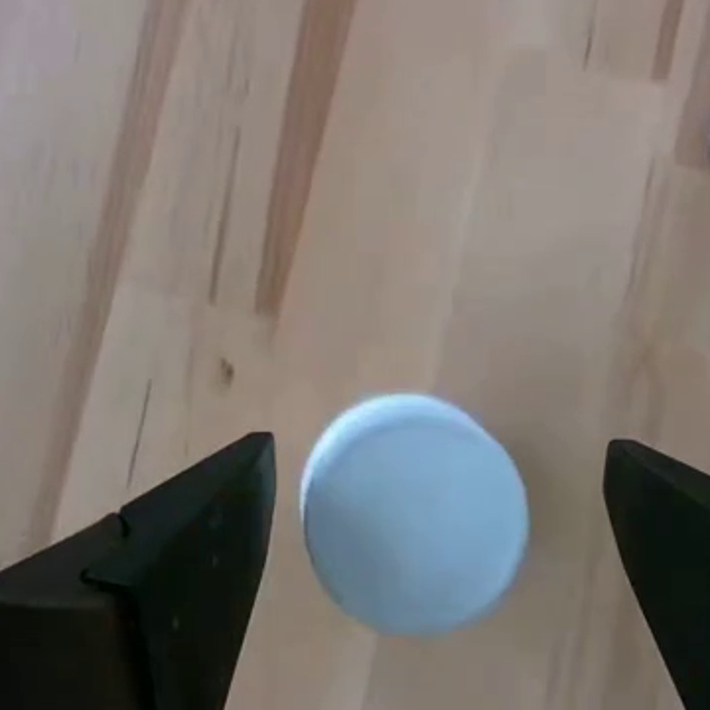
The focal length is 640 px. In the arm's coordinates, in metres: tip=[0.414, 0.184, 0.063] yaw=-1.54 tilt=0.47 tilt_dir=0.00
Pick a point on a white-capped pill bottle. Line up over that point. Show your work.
White-capped pill bottle: pixel (413, 515)
Going straight down, the gripper lands at: (452, 472)
Gap right in the picture ≈ -0.007 m
Gap up in the picture ≈ -0.007 m
Picture right, in the arm's axes = (cos(yaw), sin(yaw)) = (cos(-1.54), sin(-1.54)) = (0.031, -1.000)
Picture up, in the arm's axes = (-sin(yaw), cos(yaw)) = (1.000, 0.031)
Move = gap right × picture right + gap up × picture up = -0.007 × (0.031, -1.000) + (-0.007) × (1.000, 0.031) = (-0.007, 0.007) m
Goal = tip + move = (0.414, 0.184) + (-0.007, 0.007) = (0.407, 0.191) m
Distance to move = √((-0.007)² + 0.007²) = 0.010 m
Lined up before the move (within 0.02 m)? 0.010 < 0.02, so yes
